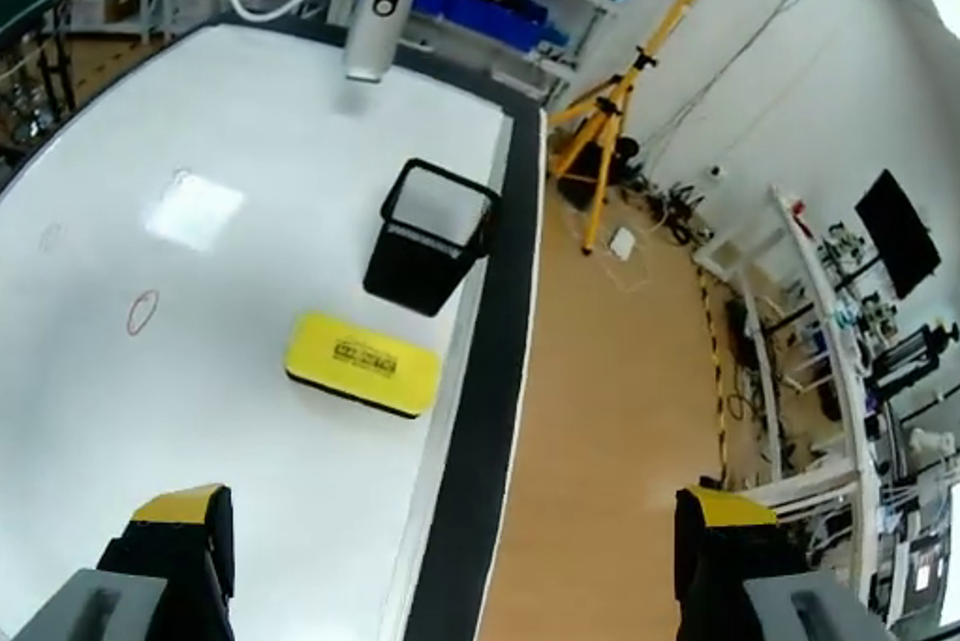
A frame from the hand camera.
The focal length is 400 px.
Teleop here, how wide is the eraser seen at (363, 363) so I can set the jaws? Tell me briefly.
Probably around 5.1 cm.
I'd like to know the width of the holder seen at (429, 237). Tell me briefly.
7.2 cm or so.
What's the physical length of the holder seen at (429, 237)? Tell me briefly.
I'd put the holder seen at (429, 237) at 11.8 cm.
how long is the thing, the eraser seen at (363, 363)
Tell me briefly.
Somewhere around 11.4 cm.
Compute the depth of the eraser seen at (363, 363) in camera coordinates. Tell me briefly.
The eraser seen at (363, 363) sits about 27.6 cm away.
